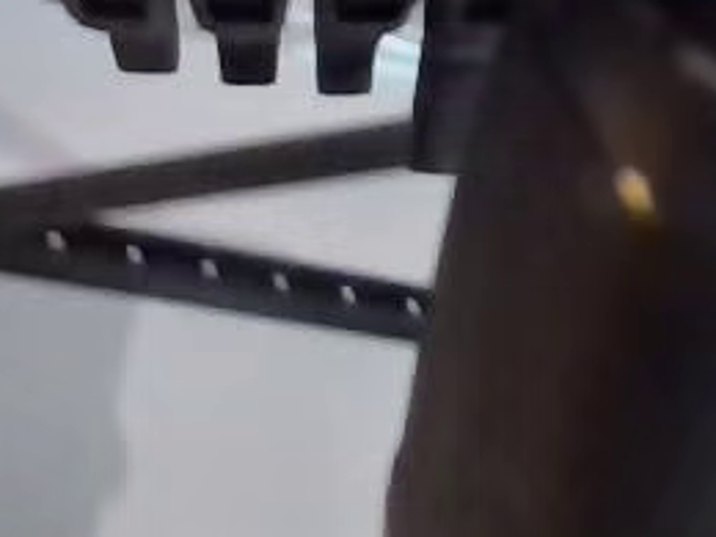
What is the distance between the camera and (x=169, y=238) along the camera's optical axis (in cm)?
62.2

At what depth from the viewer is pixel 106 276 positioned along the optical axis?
60.8 cm

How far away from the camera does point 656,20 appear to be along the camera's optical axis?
0.157 ft

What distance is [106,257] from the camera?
60.2 cm

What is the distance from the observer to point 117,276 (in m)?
0.610

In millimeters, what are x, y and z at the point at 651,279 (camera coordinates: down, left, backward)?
(1, -16, -48)

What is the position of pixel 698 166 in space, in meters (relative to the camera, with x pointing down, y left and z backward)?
(-0.006, -0.018, -0.046)

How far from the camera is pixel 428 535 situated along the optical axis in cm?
7.0

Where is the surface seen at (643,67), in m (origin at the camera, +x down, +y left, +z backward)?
(-0.012, -0.016, -0.048)

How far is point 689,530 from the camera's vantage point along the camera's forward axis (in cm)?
5.2

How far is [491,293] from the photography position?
0.059 metres

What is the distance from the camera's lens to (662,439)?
0.051 metres
